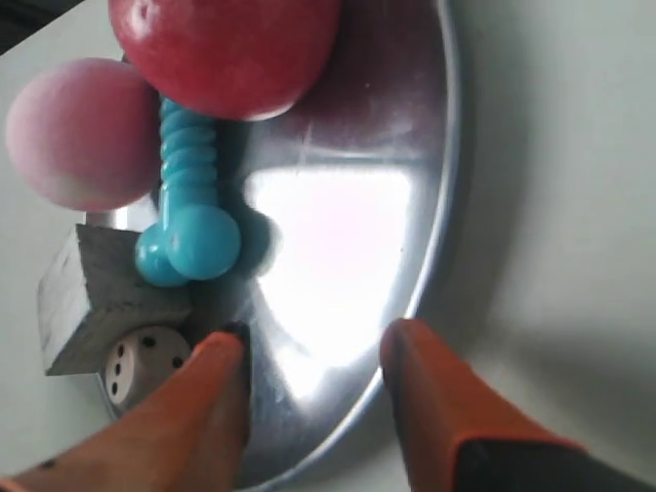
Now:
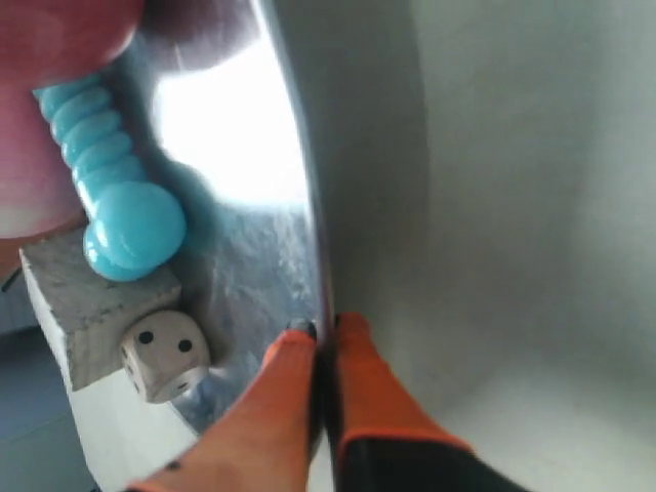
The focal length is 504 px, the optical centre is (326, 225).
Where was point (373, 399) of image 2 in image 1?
on the gripper
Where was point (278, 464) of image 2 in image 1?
on the gripper
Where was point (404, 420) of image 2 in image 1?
on the gripper
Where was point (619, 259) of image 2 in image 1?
out of view
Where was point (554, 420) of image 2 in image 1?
out of view
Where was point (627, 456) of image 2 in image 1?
out of view
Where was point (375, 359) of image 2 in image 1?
on the gripper
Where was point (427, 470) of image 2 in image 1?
on the gripper
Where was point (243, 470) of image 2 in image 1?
on the gripper
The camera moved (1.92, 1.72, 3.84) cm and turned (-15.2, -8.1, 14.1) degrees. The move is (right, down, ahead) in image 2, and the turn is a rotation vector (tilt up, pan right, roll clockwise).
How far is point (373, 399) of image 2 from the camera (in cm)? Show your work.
In image 1: it moves with the camera, so can't triangulate
Depth ~ 8.2 cm
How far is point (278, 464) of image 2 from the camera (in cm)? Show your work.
In image 1: it moves with the camera, so can't triangulate
Depth ~ 6.3 cm
